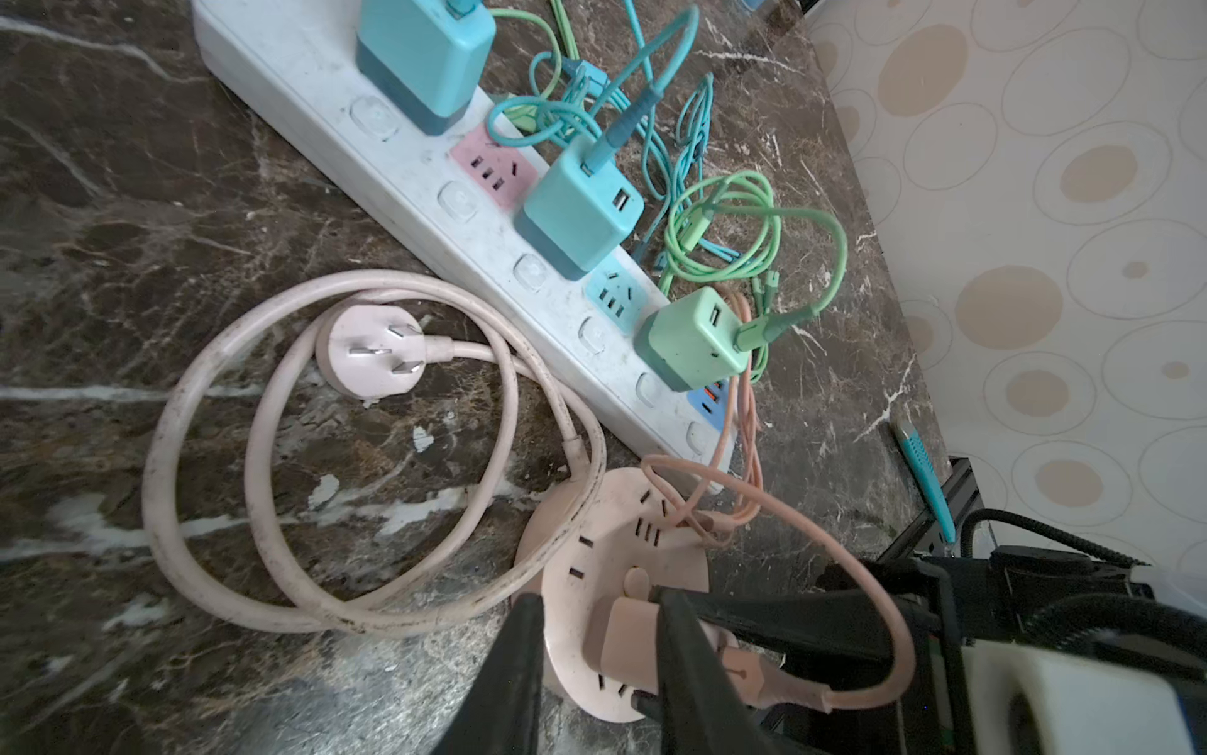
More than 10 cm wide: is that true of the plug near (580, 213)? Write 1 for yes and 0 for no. 0
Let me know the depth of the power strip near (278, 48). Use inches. 6.1 in
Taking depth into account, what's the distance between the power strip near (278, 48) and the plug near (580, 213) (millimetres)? 122 mm
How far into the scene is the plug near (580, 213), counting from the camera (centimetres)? 17.6 cm
